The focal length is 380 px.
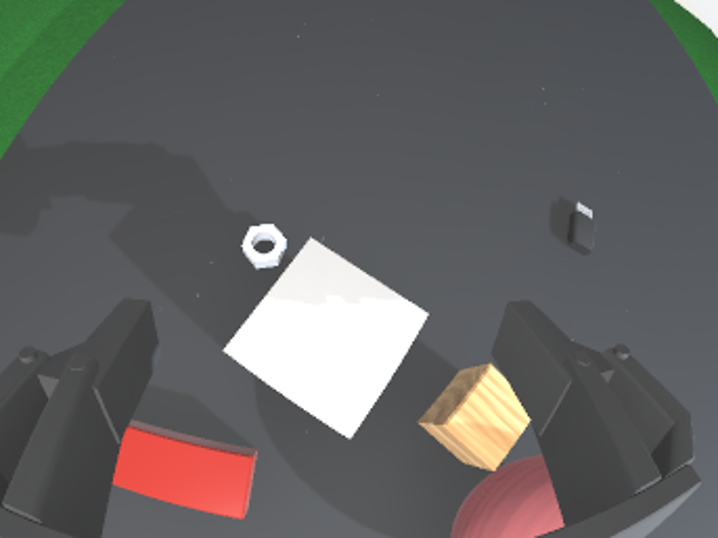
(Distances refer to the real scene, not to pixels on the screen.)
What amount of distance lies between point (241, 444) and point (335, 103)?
8.30 inches

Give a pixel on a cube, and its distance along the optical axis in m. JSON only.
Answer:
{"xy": [327, 338], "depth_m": 0.130}

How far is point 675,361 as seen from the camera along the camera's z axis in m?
0.21

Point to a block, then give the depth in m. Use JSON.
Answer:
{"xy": [478, 417], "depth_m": 0.148}

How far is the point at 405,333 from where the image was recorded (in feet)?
0.44

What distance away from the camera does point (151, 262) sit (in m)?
0.18

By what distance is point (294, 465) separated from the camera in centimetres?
16.0

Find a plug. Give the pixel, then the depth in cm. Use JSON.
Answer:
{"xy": [580, 231], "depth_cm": 22.1}

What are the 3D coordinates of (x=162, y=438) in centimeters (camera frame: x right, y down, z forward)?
(-7.9, 7.4, 13.3)

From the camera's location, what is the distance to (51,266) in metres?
0.17

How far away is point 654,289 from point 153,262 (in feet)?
1.11

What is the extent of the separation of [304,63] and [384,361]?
21.8 cm

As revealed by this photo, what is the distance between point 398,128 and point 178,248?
0.15m

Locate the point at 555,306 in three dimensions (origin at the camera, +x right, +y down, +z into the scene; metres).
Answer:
(0.120, 0.025, 0.211)

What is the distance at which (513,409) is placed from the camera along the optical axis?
151 millimetres

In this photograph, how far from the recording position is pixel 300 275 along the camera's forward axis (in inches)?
5.36

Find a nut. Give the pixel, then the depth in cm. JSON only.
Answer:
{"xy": [262, 235], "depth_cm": 18.9}

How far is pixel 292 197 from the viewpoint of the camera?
20.5 centimetres
